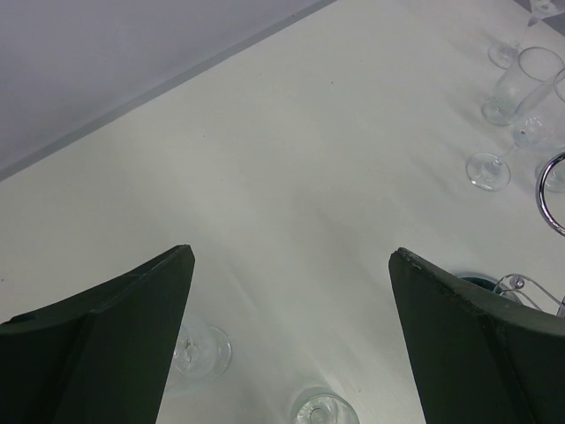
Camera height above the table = 49.8 cm
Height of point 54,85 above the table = 8.3 cm
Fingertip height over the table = 35.2 cm
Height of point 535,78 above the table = 10.4 cm
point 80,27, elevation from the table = 14.3 cm
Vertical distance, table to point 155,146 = 0.0 cm
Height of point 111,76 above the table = 5.1 cm
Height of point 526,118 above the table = 10.3 cm
